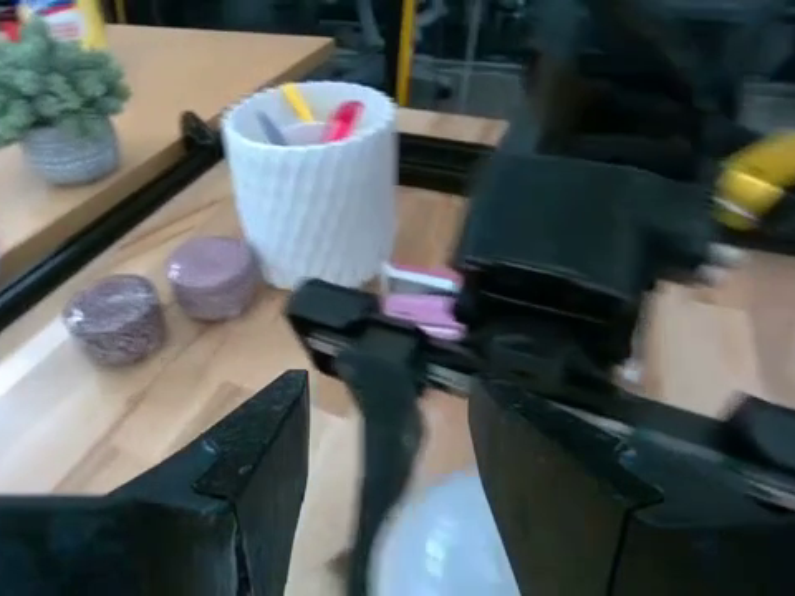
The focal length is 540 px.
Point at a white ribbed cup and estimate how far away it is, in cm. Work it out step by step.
Position in the image: (312, 182)
Endpoints: (232, 187), (396, 183)
Size in the image = √((396 - 232)² + (187 - 183)²) = 164 px
True size ≈ 11.4 cm
Depth = focal length · true size / size in the image = 540 · 11.4 / 164 = 37.5 cm
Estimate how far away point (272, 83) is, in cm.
78.5
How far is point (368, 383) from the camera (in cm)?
18.5
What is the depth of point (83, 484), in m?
0.30
